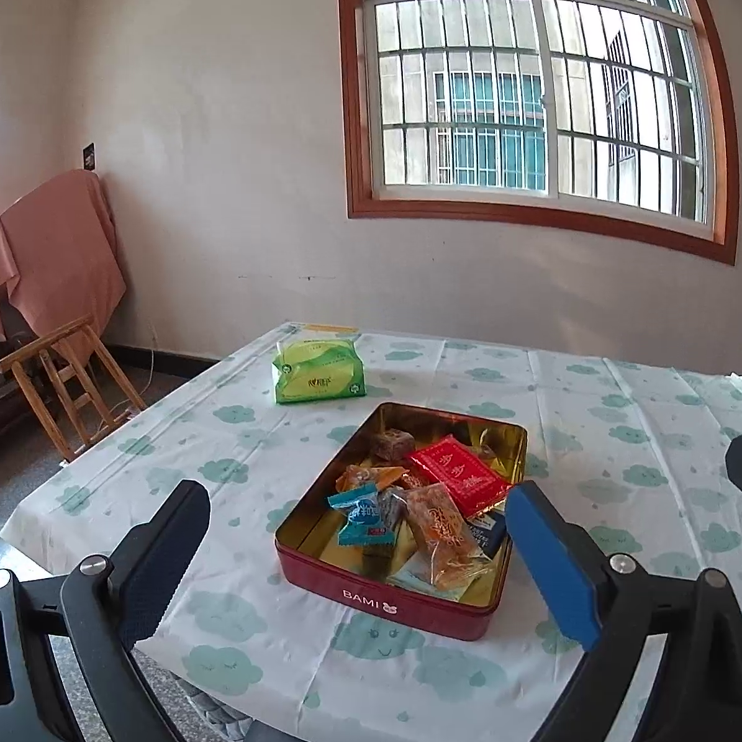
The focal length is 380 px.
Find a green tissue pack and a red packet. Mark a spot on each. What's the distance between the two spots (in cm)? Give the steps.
Green tissue pack: at (310, 368), depth ≈ 55.7 cm
Red packet: at (475, 488), depth ≈ 33.7 cm
Difference across the image ≈ 21.5 cm
Depth difference = 55.7 − 33.7 = 22.0 cm
Distance = √(difference across the image² + depth difference²) = √(21.5² + 22.0²) = 30.8 cm
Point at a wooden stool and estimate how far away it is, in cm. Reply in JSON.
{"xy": [82, 326], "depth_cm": 101.9}
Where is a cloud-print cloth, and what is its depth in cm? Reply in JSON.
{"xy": [627, 444], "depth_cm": 42.0}
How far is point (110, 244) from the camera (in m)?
1.884
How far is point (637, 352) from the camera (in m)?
1.164
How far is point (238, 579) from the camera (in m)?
0.288
